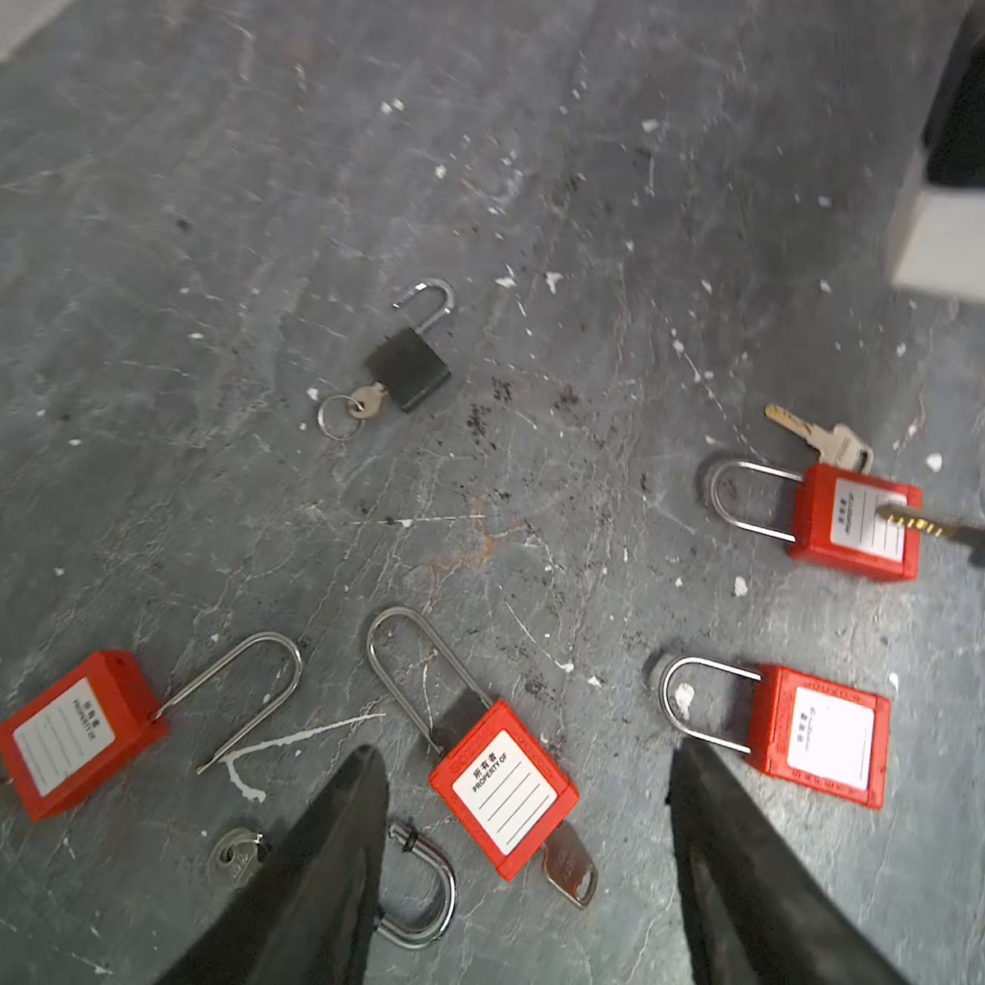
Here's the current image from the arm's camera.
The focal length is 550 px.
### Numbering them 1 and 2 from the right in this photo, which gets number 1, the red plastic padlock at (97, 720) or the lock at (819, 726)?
the lock

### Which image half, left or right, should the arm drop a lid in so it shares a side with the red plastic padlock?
left

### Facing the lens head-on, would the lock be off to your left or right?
left

